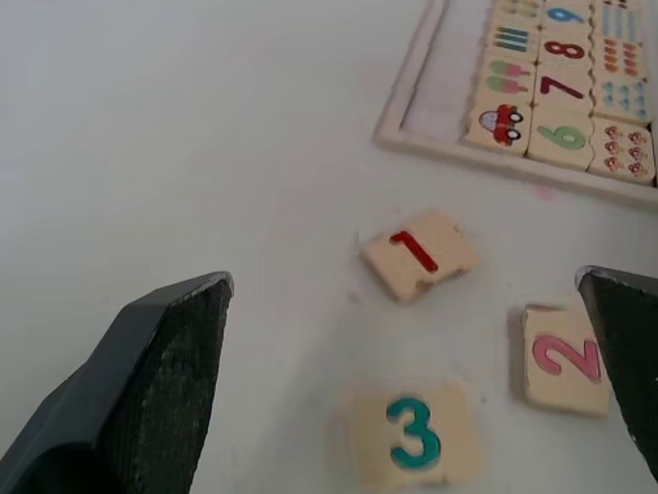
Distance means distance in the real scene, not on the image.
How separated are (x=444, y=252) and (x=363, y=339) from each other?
4.6 cm

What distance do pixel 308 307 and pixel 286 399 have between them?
0.106 feet

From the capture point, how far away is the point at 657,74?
25.5 cm

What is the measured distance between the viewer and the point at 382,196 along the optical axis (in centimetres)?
20.3

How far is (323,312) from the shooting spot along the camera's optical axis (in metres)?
0.172

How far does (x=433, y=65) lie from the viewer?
0.254 metres

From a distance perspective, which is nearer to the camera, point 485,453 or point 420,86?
point 485,453

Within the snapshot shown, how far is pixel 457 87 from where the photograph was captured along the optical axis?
0.793ft

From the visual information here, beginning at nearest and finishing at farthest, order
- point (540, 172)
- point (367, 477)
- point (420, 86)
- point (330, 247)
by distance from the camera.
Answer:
point (367, 477)
point (330, 247)
point (540, 172)
point (420, 86)

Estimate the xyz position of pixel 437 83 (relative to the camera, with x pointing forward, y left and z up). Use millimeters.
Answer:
(244, -53, 79)

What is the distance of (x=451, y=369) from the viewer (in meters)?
0.160

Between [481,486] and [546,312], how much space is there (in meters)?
0.061

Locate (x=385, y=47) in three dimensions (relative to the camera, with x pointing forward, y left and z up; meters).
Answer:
(0.265, -0.030, 0.105)

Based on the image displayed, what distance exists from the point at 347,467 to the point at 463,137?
14.4cm

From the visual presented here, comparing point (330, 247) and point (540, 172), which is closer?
point (330, 247)

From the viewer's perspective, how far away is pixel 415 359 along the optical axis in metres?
0.162

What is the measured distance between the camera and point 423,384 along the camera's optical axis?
0.157 m

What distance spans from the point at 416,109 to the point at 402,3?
0.102 m

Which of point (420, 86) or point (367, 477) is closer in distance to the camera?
point (367, 477)

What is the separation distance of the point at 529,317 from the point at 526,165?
0.247ft

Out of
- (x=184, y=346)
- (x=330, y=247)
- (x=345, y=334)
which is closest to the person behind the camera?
(x=184, y=346)

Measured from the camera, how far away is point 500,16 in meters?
0.280

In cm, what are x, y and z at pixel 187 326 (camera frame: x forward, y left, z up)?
(8.2, 2.2, -1.3)
